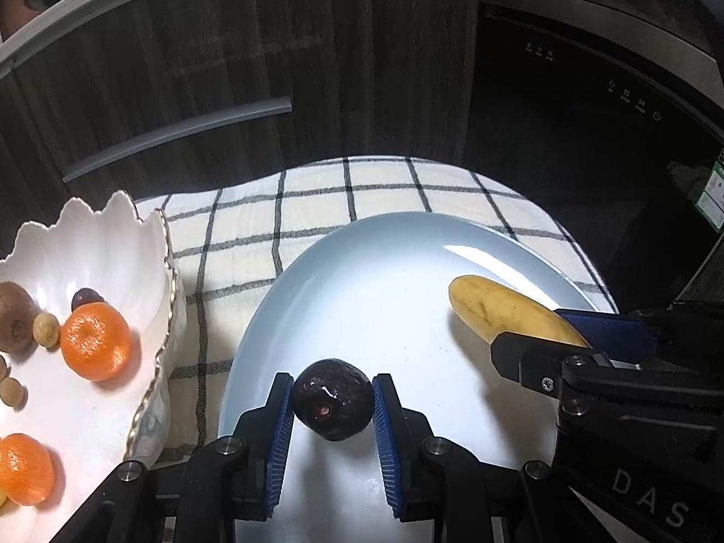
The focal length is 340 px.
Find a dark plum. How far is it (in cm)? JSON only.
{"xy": [331, 396], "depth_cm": 10.8}
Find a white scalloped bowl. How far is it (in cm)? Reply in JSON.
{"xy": [92, 426], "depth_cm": 15.9}
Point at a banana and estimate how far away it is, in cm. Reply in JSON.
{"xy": [486, 305], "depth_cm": 14.0}
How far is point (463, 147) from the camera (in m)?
0.738
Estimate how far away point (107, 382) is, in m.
0.178
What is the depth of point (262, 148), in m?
0.692
